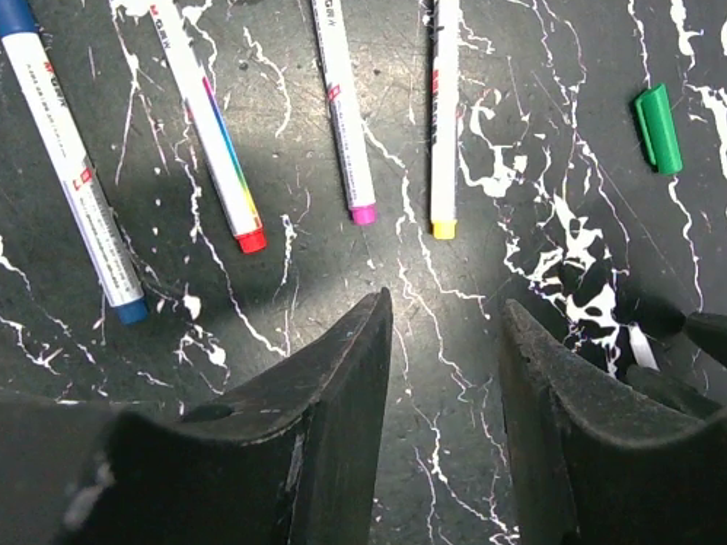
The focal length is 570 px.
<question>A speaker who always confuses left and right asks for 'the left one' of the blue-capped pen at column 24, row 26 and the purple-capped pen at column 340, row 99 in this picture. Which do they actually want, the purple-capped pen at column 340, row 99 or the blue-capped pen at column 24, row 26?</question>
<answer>the purple-capped pen</answer>
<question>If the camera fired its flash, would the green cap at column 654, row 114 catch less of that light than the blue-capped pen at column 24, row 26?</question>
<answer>yes</answer>
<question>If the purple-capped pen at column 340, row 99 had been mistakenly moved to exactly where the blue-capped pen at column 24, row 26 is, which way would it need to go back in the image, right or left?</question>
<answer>right</answer>
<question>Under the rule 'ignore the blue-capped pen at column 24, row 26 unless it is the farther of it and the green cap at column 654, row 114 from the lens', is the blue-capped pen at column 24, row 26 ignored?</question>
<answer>yes</answer>
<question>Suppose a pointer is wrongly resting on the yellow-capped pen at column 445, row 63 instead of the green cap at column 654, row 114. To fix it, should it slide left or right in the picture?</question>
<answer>right</answer>
